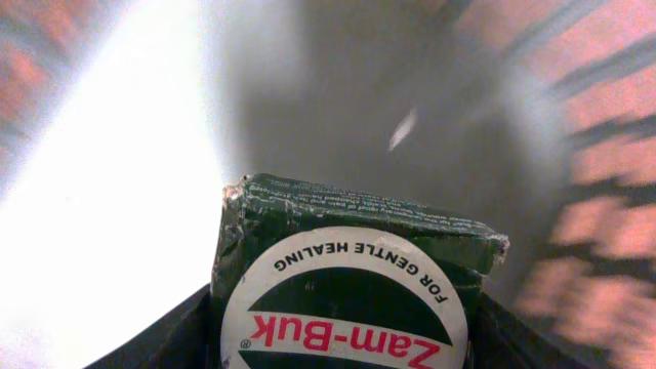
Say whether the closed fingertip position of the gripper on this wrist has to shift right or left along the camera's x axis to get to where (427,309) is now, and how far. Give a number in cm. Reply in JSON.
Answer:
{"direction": "right", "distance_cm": 2.2}

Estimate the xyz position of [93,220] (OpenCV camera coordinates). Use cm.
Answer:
(-10.4, 1.6, 14.5)

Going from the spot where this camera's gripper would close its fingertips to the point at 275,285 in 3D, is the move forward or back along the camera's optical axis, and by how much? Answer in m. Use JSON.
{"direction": "back", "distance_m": 0.026}

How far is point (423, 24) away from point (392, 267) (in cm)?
12.6

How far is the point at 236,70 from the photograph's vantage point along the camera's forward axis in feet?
0.48

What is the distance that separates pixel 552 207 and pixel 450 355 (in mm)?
115

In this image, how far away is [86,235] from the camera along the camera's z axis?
5.71 inches

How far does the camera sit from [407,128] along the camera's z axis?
0.500ft

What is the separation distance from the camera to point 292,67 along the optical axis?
0.483ft

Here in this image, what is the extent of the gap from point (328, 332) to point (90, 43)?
14.8 centimetres

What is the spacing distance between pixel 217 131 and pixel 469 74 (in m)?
0.12

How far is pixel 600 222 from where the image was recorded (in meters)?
0.14

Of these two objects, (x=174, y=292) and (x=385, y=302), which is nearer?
(x=385, y=302)

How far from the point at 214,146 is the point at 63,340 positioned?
11.0cm

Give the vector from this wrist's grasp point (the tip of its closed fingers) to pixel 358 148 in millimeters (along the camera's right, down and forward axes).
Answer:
(14, -50, 56)

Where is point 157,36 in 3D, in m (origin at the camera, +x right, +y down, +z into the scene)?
(-0.074, -0.064, 0.141)

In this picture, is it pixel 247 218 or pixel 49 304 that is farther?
pixel 49 304

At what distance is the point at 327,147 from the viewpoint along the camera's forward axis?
0.15 m

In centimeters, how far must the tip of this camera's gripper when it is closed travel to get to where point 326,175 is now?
6.7

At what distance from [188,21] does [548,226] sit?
186mm

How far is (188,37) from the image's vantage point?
14.3 cm

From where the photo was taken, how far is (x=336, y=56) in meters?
0.15

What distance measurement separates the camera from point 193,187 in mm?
147

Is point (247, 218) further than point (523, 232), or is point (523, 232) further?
point (523, 232)

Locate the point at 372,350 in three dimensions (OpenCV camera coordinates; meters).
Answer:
(0.009, 0.035, 0.070)
